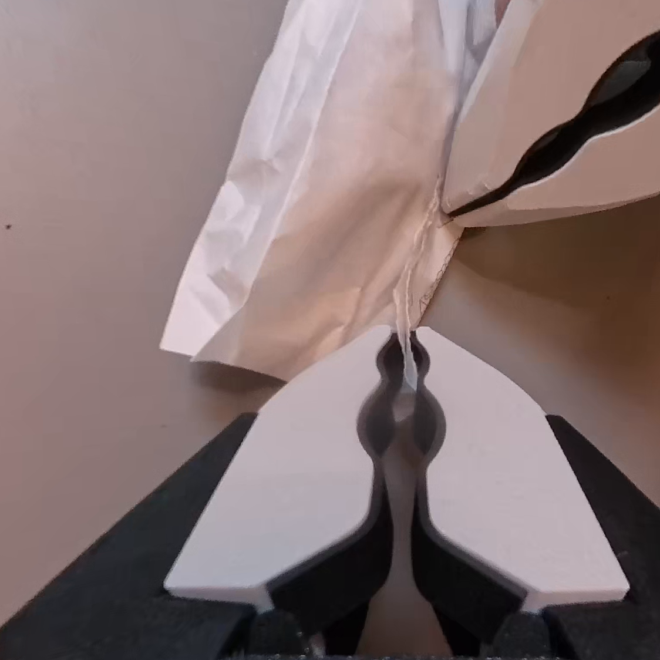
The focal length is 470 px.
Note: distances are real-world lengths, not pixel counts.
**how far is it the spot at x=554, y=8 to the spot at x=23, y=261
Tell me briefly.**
It's about 0.122 m.

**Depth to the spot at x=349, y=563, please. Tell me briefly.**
The camera is 0.066 m from the spot at x=349, y=563.

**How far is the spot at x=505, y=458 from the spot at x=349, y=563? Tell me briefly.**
Around 0.033 m, point to point.

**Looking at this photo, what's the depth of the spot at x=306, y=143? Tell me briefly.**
0.102 m from the camera.

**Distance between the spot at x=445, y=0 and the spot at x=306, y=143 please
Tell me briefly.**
Roughly 0.084 m in a straight line.

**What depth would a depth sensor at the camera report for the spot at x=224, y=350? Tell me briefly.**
Roughly 0.106 m.

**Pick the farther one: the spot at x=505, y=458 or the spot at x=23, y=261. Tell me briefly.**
My answer is the spot at x=23, y=261.

